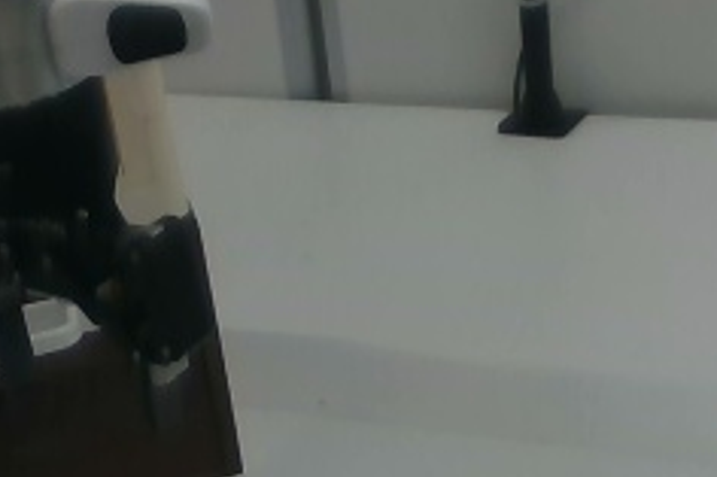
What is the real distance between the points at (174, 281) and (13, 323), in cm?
12.5
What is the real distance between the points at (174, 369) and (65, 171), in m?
0.109
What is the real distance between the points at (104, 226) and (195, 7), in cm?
10.6
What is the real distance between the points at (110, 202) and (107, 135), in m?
0.029
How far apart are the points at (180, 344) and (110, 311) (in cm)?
3.6
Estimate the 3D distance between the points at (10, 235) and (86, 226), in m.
0.047
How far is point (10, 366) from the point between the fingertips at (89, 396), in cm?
4.5
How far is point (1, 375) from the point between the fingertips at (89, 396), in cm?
4.7
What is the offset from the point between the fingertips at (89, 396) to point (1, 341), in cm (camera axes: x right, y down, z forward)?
-4.3, -2.6, 0.3
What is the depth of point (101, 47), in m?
0.752
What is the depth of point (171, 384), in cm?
84.1
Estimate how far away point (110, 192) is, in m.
0.803
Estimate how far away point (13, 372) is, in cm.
90.0
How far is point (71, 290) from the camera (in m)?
0.819
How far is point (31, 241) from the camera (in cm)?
82.4
